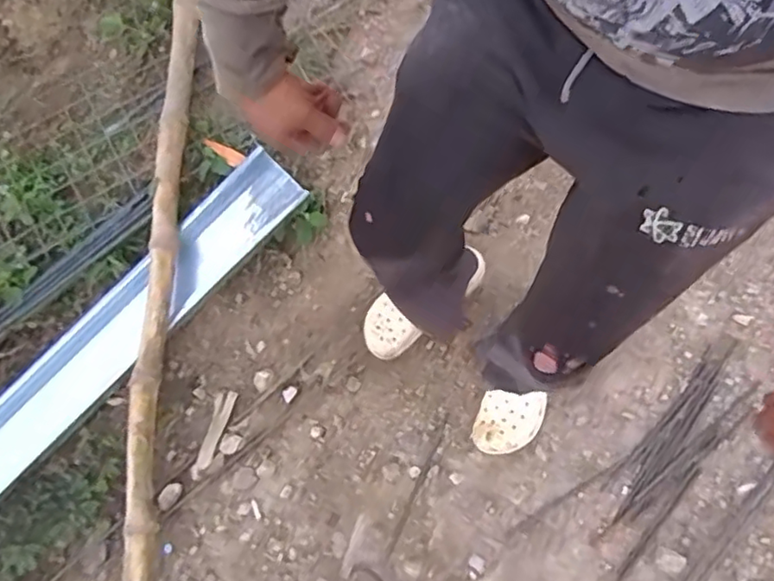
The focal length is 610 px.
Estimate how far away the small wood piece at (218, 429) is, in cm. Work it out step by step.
Endpoints: (229, 390), (199, 470)
Real size ≈ 17.8 cm
Apparent size = √((229 - 199)² + (470 - 390)²) = 85 px
Distance from the camera = focal length · real size / apparent size = 610 · 17.8 / 85 = 127.7 cm
